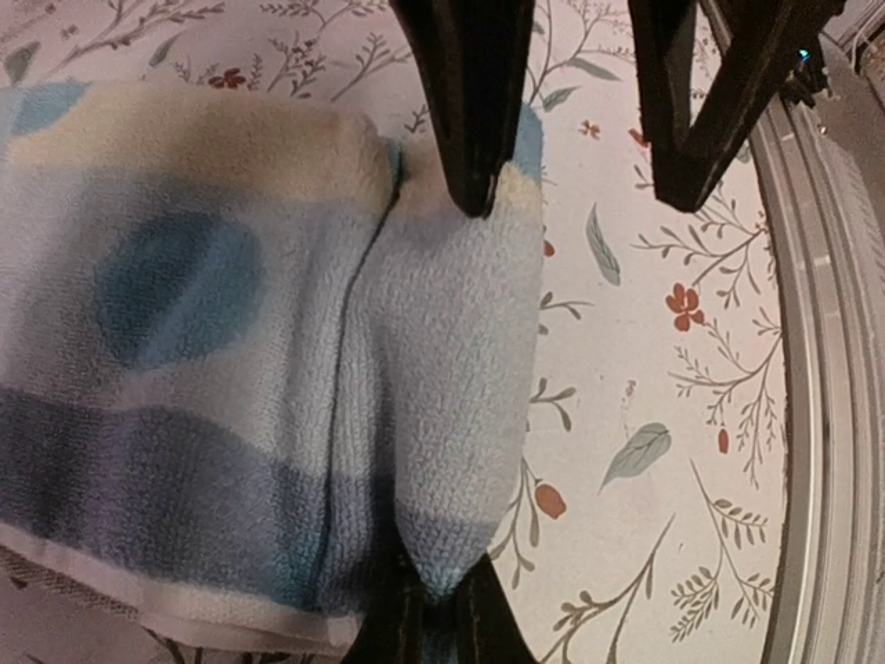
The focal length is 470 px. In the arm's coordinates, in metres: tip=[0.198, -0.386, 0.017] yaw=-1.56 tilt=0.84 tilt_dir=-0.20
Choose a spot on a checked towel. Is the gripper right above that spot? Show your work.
Checked towel: pixel (249, 360)
Going straight down, the gripper lands at: (440, 563)
Error right in the picture ≈ -0.044 m
Error up in the picture ≈ 0.043 m
Picture right, in the arm's axes = (cos(yaw), sin(yaw)) = (cos(-1.56), sin(-1.56)) = (0.011, -1.000)
Picture up, in the arm's axes = (-sin(yaw), cos(yaw)) = (1.000, 0.011)
Move = error right × picture right + error up × picture up = -0.044 × (0.011, -1.000) + 0.043 × (1.000, 0.011) = (0.043, 0.044) m
New position = tip + move = (0.198, -0.386) + (0.043, 0.044) = (0.241, -0.342) m
Length of the move = √(0.043² + 0.044²) = 0.062 m
Lined up (within 0.02 m)? 0.062 ≥ 0.02, so no
